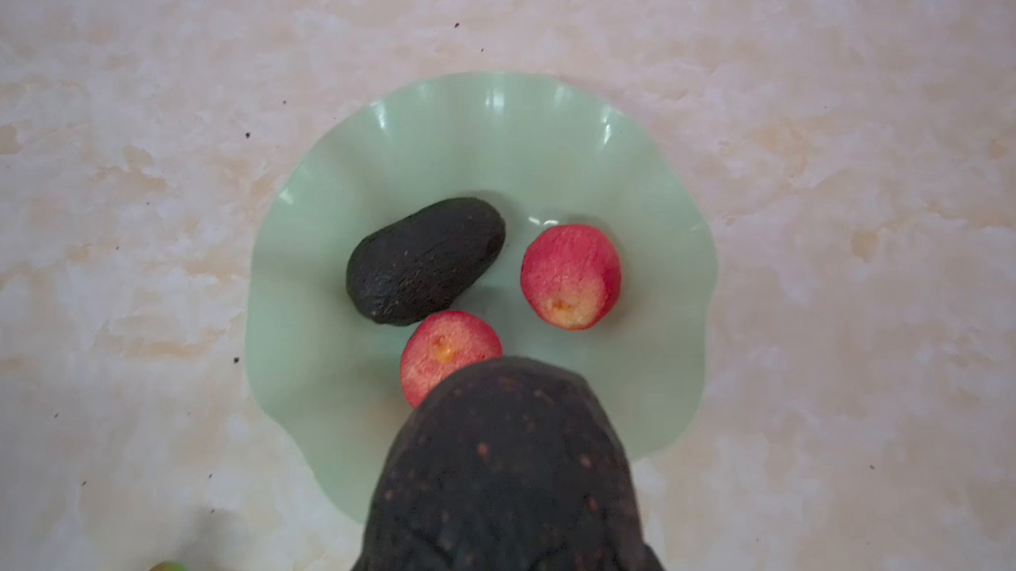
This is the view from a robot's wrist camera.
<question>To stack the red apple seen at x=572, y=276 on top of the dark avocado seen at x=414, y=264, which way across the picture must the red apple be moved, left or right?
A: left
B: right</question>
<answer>A</answer>
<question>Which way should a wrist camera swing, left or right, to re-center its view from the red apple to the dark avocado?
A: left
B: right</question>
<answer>A</answer>
